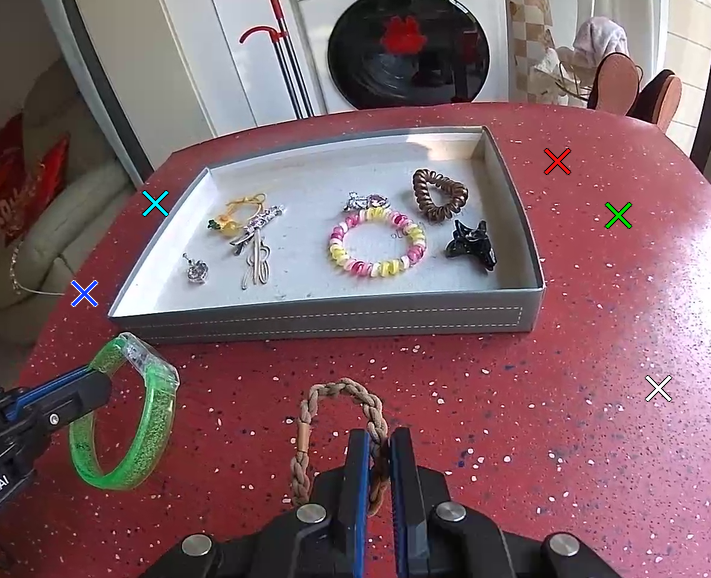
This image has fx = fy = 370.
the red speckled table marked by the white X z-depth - 5.9 inches
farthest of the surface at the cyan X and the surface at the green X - The surface at the cyan X
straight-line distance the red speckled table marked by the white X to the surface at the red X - 9.6 inches
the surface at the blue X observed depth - 13.4 inches
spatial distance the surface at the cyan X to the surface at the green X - 20.3 inches
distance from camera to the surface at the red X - 12.3 inches
